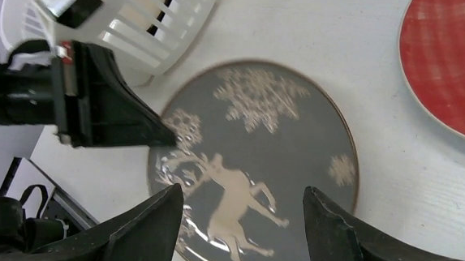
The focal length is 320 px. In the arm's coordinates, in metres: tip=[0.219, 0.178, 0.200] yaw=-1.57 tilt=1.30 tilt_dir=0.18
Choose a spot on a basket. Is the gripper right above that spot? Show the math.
Basket: pixel (150, 50)
Spot straight below the gripper: (354, 234)
Offset right in the image ~ -0.248 m
Offset up in the image ~ 0.264 m
Image right, in the arm's axes = (cos(yaw), sin(yaw)) = (cos(-1.57), sin(-1.57)) = (0.001, -1.000)
Image up, in the arm's axes = (-sin(yaw), cos(yaw)) = (1.000, 0.001)
Move = offset right * image right + offset up * image up = -0.248 * (0.001, -1.000) + 0.264 * (1.000, 0.001) = (0.264, 0.248) m
Goal = tip + move = (0.219, 0.178) + (0.264, 0.248) = (0.483, 0.426) m
Distance to move = sqrt(0.264**2 + 0.248**2) = 0.362 m
Lined up (within 0.02 m)? 0.362 >= 0.02, so no
